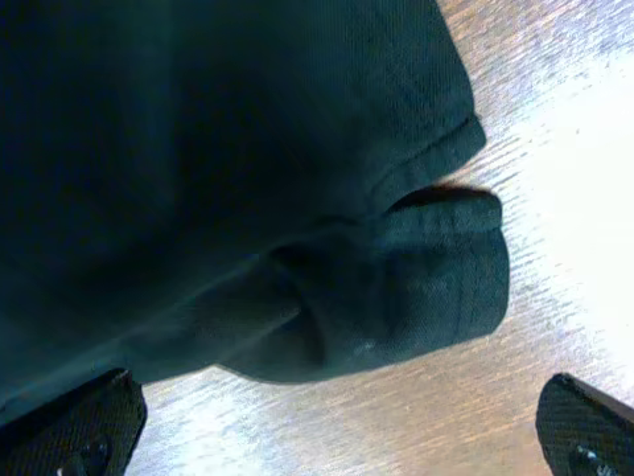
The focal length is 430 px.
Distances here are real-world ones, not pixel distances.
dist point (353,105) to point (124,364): 12.2 centimetres.
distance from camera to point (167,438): 19.3 centimetres.
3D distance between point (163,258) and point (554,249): 13.0 centimetres.
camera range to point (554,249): 14.1 centimetres.
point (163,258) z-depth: 14.1 centimetres.
